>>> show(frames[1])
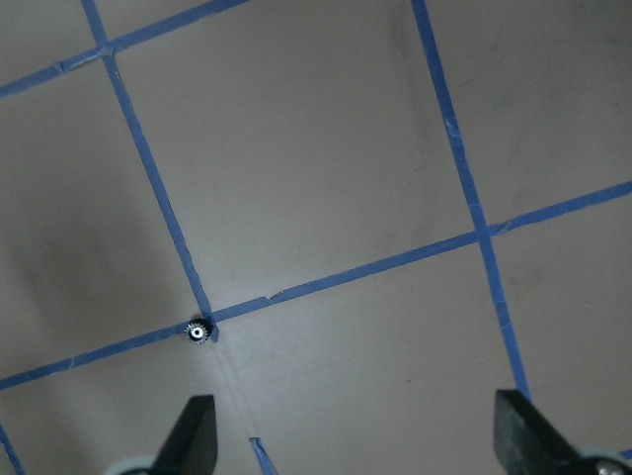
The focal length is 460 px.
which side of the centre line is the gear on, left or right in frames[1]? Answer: Left
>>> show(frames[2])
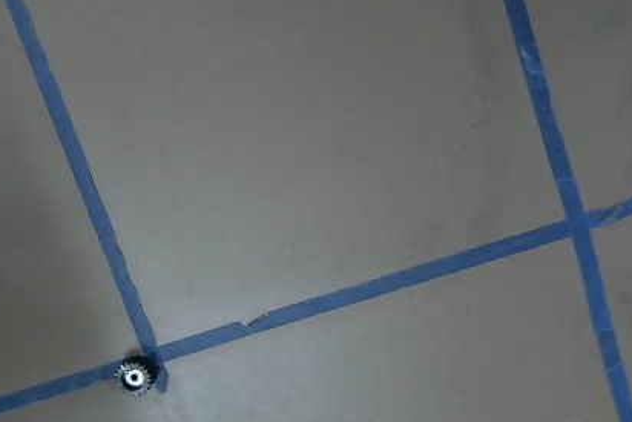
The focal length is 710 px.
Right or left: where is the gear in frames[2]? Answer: Left
